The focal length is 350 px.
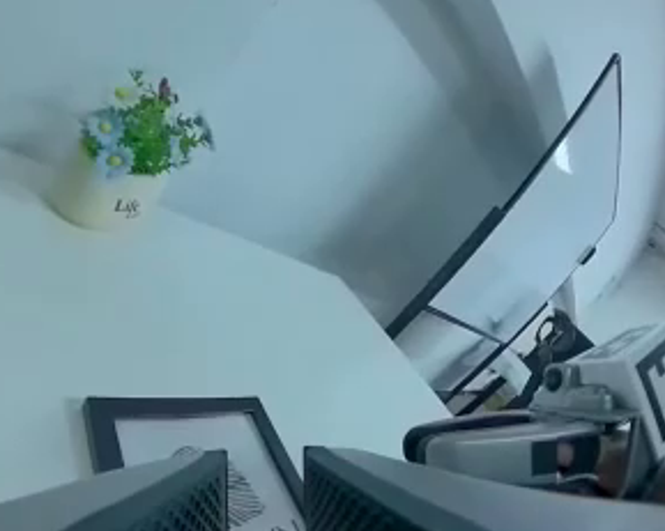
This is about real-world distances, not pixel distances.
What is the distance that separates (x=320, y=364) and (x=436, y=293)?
1.888ft

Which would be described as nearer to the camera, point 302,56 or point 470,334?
point 302,56

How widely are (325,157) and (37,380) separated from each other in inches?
31.71

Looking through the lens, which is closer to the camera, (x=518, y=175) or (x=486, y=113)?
(x=486, y=113)

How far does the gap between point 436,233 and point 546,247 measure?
426mm

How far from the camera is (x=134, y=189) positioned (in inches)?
13.88

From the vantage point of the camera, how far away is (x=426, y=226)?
128.3 centimetres

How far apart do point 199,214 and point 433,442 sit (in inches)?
28.13

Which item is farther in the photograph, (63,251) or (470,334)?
(470,334)

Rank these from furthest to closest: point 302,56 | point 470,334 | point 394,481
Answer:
point 470,334, point 302,56, point 394,481

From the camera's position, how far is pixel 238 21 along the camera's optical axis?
422mm

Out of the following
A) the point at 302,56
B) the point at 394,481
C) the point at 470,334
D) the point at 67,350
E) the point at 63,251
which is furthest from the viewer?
the point at 470,334

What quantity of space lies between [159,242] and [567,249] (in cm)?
163.4

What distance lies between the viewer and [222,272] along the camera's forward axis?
47.9cm

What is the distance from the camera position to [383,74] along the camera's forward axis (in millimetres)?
813

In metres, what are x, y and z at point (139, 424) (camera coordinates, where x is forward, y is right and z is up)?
(0.193, -0.125, -0.106)

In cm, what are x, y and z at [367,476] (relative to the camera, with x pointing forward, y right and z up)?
(8.0, 1.0, -5.3)

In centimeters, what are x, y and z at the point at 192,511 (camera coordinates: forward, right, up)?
(7.3, -3.4, -6.4)

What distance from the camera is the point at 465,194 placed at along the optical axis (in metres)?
1.30

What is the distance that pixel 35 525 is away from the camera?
0.147 ft

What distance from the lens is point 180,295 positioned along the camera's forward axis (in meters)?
0.36

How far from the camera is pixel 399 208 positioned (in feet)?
3.74

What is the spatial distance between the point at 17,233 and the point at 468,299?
3.772ft
